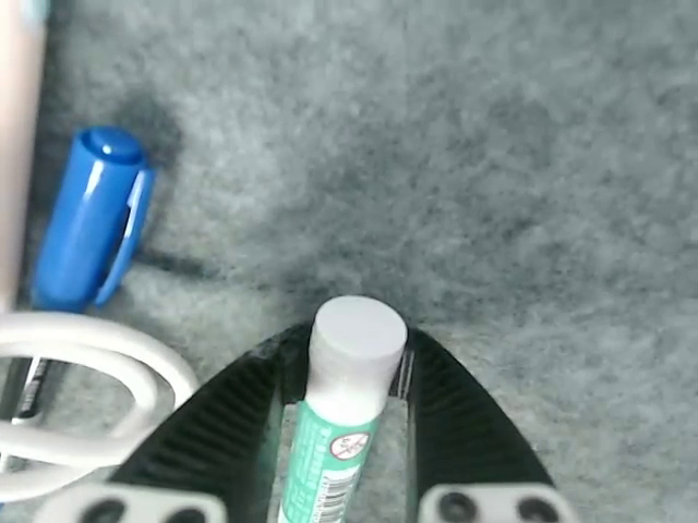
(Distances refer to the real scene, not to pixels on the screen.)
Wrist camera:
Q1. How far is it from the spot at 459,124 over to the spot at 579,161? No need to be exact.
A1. about 1 inch

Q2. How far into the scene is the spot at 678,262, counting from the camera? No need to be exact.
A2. about 5 inches

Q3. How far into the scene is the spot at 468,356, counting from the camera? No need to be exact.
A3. about 5 inches

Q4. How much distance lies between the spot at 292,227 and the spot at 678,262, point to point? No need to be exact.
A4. about 4 inches

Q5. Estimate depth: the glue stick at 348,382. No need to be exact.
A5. about 4 inches

